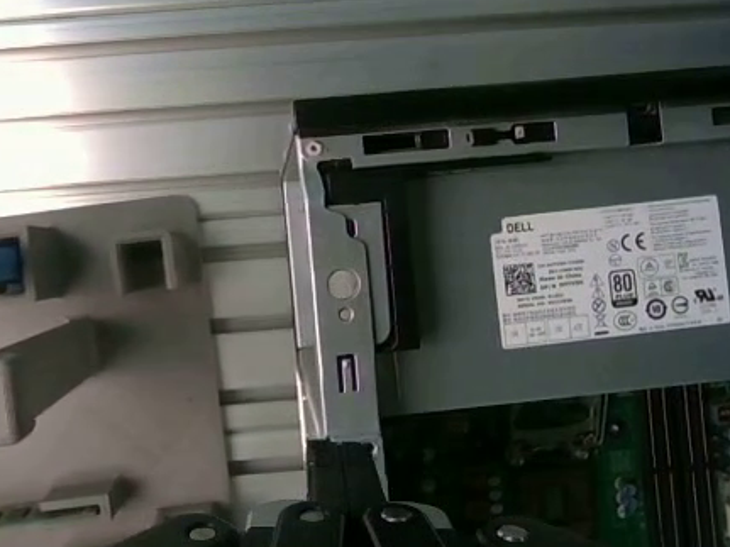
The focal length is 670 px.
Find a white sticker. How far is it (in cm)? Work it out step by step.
Location: (588, 275)
Endpoints: (495, 285), (723, 259)
Size in the image = √((723 − 495)² + (285 − 259)²) = 229 px
Actual size ≈ 7.8 cm
Depth = focal length × actual size ÷ size in the image = 670 × 7.8 ÷ 229 = 22.8 cm
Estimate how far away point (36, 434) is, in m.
0.366
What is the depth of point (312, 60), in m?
0.378
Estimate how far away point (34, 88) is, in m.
0.375
